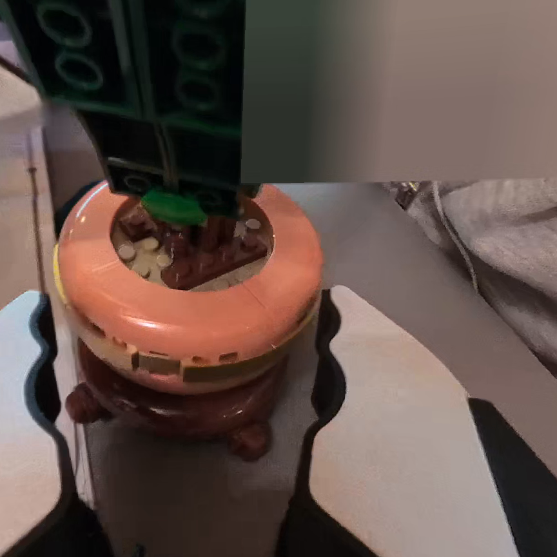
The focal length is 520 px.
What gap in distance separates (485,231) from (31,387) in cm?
21.0

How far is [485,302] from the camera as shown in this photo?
0.261m

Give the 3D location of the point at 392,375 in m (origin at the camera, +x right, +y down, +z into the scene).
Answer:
(0.020, 0.019, 0.098)

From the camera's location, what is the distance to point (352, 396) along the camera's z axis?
0.092m

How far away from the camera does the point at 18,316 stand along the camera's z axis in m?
0.105

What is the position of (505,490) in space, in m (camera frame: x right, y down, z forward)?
(0.031, 0.031, 0.077)

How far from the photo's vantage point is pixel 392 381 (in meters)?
0.097

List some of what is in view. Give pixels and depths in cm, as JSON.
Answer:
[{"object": "peach Lego pot", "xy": [170, 331], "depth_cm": 12.8}, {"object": "dark green leaf", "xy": [123, 22], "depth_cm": 7.2}]

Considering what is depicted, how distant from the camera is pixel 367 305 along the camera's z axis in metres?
0.120

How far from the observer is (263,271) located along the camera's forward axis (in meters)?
0.146

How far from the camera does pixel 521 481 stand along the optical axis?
0.079m

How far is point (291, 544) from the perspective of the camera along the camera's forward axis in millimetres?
78
